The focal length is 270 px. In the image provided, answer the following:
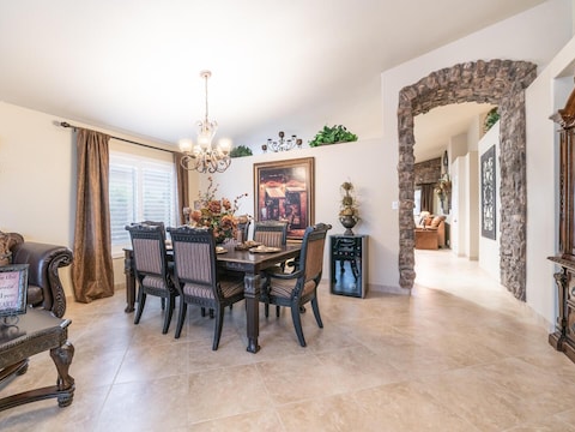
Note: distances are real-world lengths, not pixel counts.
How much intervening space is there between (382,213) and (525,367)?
2.33 meters

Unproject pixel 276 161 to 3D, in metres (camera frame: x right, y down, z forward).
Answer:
(-0.24, -0.99, 4.98)

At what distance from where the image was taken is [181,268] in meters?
2.47

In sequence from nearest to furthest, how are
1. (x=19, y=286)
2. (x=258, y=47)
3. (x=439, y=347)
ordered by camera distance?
(x=19, y=286) < (x=439, y=347) < (x=258, y=47)

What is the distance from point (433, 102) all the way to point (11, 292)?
5.04m

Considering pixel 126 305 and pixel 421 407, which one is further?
pixel 126 305

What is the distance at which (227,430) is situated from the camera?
148 centimetres

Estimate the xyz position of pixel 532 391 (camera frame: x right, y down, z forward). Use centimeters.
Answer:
(157, 113, 191)

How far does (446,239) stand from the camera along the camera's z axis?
916 cm

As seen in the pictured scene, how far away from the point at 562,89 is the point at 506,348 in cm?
235

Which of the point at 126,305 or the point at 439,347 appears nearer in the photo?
the point at 439,347

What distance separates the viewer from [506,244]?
13.0 feet

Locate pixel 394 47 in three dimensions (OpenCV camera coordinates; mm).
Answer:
(1334, -2136, 3604)

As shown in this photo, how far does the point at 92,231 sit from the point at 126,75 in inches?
82.5

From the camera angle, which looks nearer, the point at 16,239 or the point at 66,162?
the point at 16,239

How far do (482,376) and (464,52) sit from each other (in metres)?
3.65

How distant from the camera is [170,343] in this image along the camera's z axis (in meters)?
2.43

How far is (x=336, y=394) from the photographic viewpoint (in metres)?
1.81

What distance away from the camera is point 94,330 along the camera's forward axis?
2629mm

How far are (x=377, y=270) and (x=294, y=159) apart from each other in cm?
227

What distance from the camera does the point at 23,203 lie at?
10.1 feet

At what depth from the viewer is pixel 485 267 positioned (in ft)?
17.8

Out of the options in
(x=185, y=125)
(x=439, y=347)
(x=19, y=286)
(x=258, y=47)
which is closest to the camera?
(x=19, y=286)
